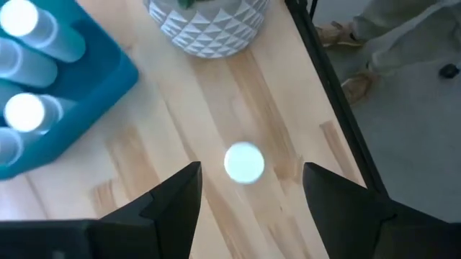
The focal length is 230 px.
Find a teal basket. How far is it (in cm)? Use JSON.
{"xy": [95, 80], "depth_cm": 28.6}
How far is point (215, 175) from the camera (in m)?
0.29
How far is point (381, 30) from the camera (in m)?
0.90
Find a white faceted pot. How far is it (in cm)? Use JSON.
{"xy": [212, 29], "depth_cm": 19.3}
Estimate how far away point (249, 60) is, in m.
0.29
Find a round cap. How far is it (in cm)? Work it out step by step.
Location: (243, 159)
Opposite edges: (244, 142), (244, 183)
Size in pixels = 183 − 142 = 41 px
Physical size ≈ 3.8 cm
Distance from the camera = focal length × physical size ÷ size in pixels = 230 × 3.8 ÷ 41 = 21.3 cm
